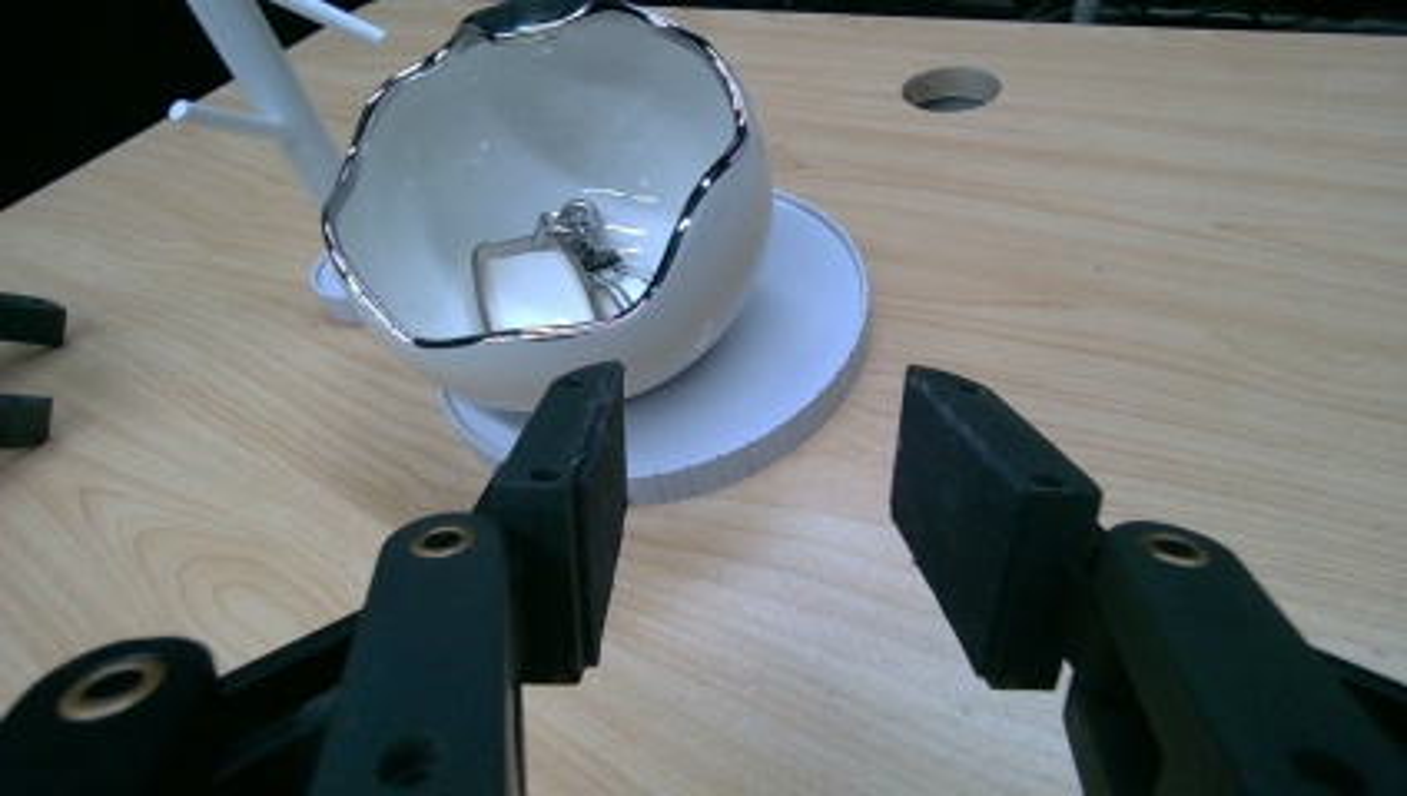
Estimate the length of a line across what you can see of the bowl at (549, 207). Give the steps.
Actual size ≈ 13.2 cm
Opposite edges: (327, 231), (768, 174)
Size in the image = √((768 − 327)² + (231 − 174)²) = 445 px
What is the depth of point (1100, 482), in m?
0.212
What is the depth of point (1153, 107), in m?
0.336
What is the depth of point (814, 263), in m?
0.279
